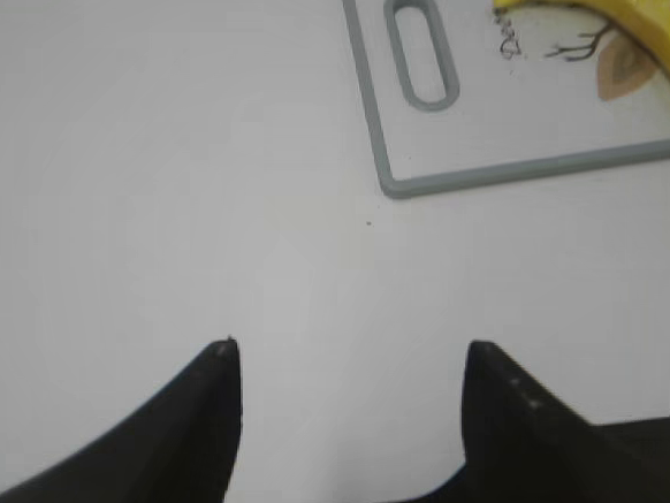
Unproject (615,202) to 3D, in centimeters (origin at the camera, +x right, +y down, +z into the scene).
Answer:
(17.8, -3.2, 36.0)

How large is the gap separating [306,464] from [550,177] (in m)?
0.233

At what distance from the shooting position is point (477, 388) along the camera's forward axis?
4.21 inches

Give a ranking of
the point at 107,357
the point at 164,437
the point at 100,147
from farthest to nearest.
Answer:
the point at 100,147 → the point at 107,357 → the point at 164,437

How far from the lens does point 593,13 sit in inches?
16.07

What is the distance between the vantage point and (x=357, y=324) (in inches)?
13.23

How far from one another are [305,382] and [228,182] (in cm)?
14.1

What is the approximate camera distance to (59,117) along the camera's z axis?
1.306ft

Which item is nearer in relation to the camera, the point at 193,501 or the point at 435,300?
the point at 193,501

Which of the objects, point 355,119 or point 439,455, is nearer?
point 439,455

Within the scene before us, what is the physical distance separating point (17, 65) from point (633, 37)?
446 mm

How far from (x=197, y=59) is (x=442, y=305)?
25.1 cm

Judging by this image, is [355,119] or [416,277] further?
[355,119]

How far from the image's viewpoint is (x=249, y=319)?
0.340 m

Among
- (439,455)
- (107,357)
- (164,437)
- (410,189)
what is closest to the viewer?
(164,437)

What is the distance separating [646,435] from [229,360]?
284 mm

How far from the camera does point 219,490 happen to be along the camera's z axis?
107mm

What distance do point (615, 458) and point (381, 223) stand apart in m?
0.287

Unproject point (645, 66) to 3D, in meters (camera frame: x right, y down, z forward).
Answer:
(0.215, -0.129, 0.390)

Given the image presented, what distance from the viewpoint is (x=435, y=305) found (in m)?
0.339

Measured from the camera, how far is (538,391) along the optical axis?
96 millimetres

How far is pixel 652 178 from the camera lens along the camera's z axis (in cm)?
36.5

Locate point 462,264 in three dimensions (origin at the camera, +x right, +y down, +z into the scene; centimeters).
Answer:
(7.8, 0.8, 34.8)
